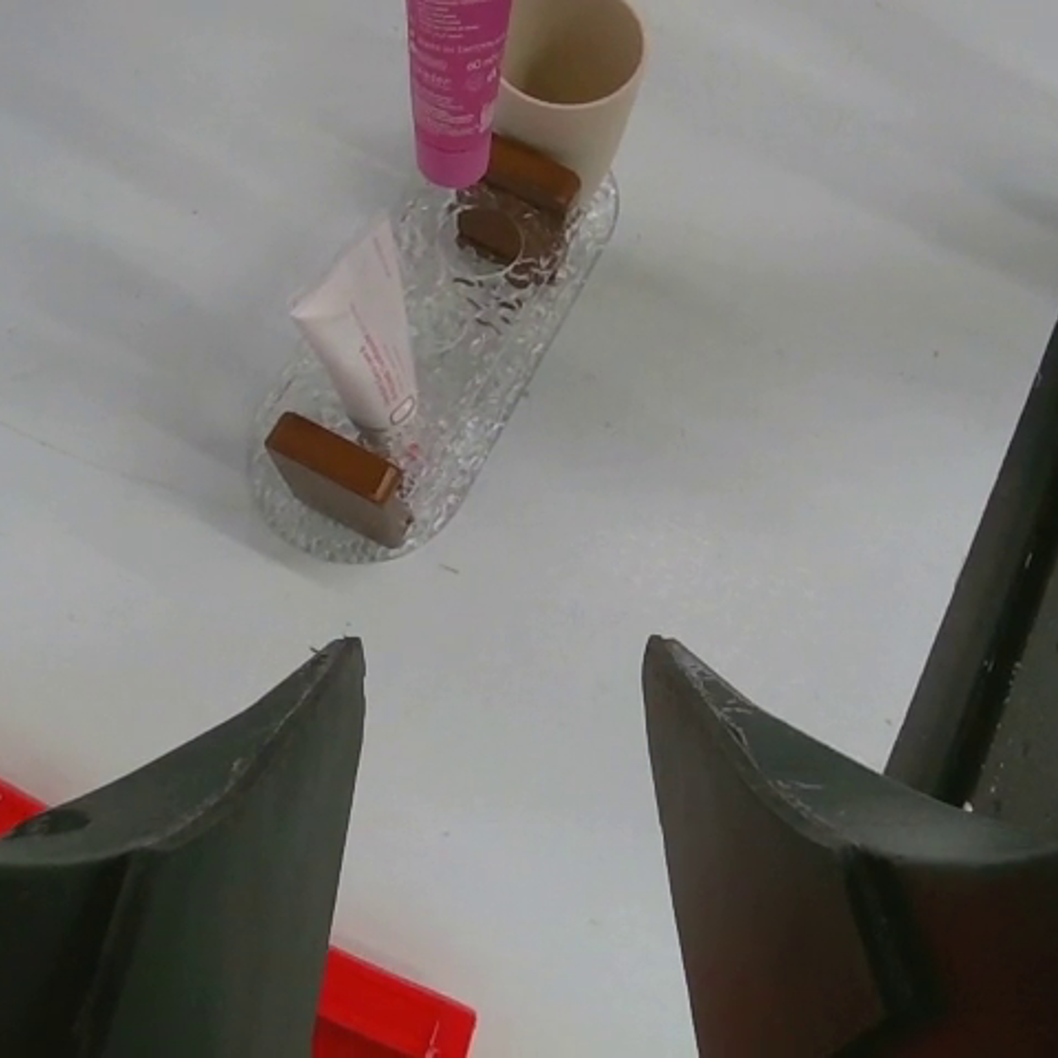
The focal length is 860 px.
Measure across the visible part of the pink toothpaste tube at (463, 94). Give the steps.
True size ≈ 2.9 cm
Endpoints: (413, 94), (497, 94)
Size in pixels = 497 - 413 = 84 px
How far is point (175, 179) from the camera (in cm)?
49.4
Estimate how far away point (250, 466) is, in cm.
44.9
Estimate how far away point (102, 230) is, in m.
0.48
